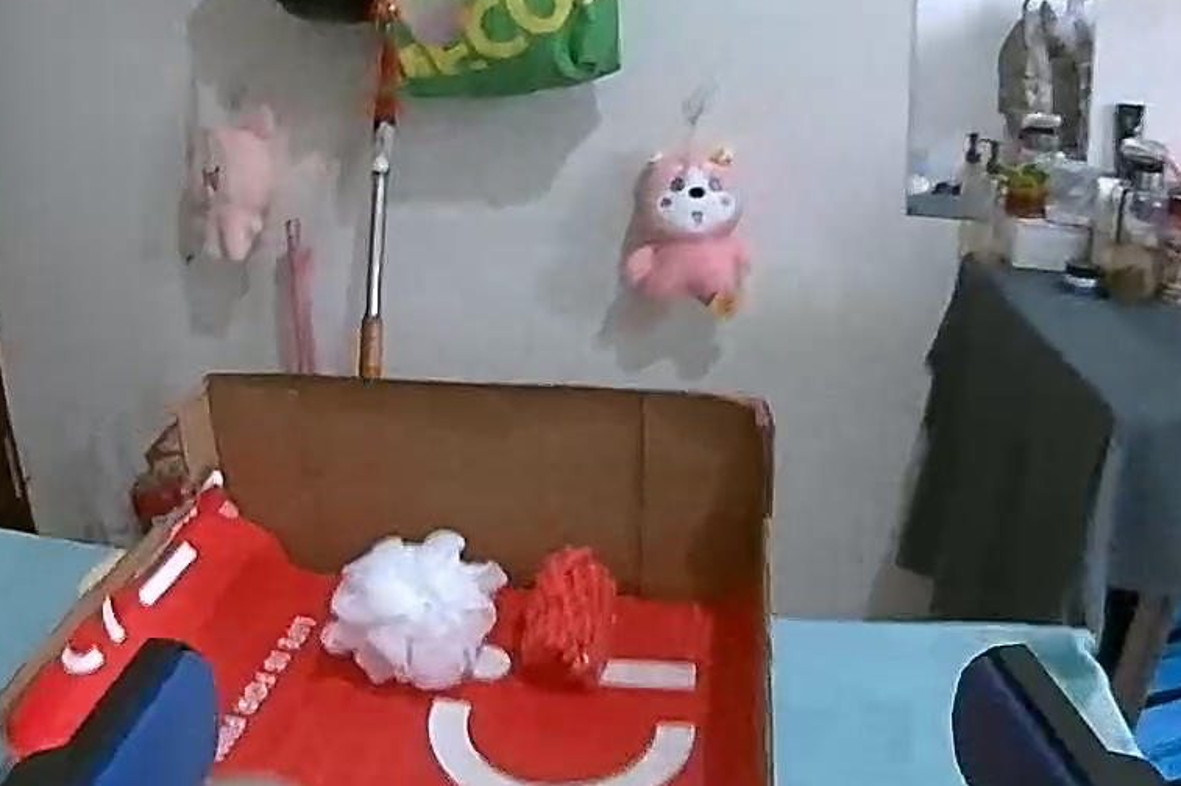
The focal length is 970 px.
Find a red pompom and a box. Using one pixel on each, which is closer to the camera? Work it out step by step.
Red pompom: pixel (567, 632), depth ≈ 49.8 cm
Box: pixel (306, 470), depth ≈ 59.6 cm
Comparison: 49.8 < 59.6
Closer: red pompom
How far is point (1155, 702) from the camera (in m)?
1.110
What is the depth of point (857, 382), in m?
1.509
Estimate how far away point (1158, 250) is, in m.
1.137
